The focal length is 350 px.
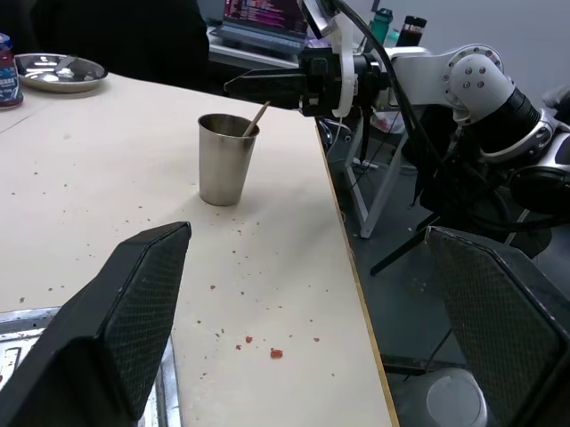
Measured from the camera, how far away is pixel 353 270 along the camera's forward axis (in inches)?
13.78

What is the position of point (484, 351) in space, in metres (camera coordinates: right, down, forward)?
(0.043, 0.029, 0.074)

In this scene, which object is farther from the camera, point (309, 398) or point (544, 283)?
point (309, 398)

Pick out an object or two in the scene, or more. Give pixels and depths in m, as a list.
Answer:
- thin wooden skewer (256,118): 0.358 m

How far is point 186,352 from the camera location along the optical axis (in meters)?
0.233

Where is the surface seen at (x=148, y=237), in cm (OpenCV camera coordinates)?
(-3.1, 0.5, 8.1)

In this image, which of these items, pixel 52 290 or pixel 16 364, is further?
pixel 52 290

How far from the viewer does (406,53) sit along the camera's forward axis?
1.076ft

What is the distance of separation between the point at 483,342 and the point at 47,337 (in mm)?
84

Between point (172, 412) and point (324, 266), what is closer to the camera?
point (172, 412)

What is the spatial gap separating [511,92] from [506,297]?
1.078ft

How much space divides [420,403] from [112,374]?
0.416 metres

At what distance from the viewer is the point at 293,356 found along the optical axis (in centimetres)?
25.2

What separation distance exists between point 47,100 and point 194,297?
0.434 metres

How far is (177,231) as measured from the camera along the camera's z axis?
92mm

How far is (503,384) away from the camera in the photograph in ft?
0.224

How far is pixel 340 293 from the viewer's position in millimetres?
320

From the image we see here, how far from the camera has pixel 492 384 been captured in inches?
2.81
